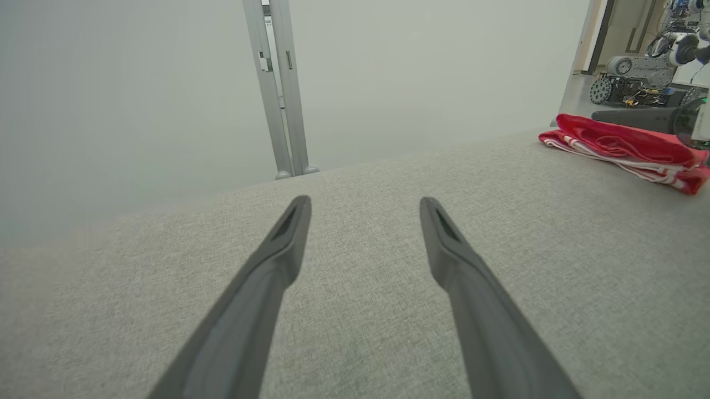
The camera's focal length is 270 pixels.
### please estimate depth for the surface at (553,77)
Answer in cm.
I'd estimate 89.4 centimetres.

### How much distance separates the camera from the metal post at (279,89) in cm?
58.4 centimetres or so.

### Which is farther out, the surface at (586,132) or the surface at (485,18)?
The surface at (485,18), it's more distant.

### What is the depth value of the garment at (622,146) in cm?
Depth: 33.1 centimetres.

